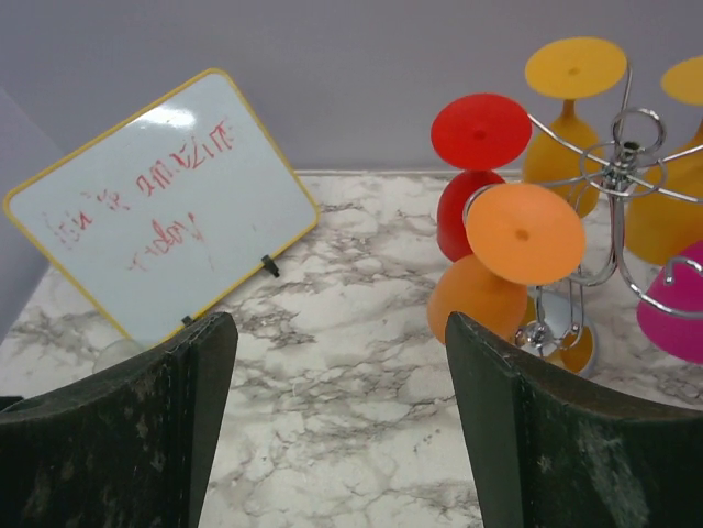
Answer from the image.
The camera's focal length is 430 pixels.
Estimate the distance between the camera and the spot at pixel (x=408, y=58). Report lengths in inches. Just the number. 23.6
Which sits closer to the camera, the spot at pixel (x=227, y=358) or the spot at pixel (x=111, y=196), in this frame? spot at pixel (x=227, y=358)
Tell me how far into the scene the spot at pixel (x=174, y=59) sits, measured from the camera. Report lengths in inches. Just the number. 25.8
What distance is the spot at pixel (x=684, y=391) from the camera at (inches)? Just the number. 20.2
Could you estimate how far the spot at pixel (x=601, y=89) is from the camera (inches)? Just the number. 13.2
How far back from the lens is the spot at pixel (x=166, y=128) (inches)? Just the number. 23.9
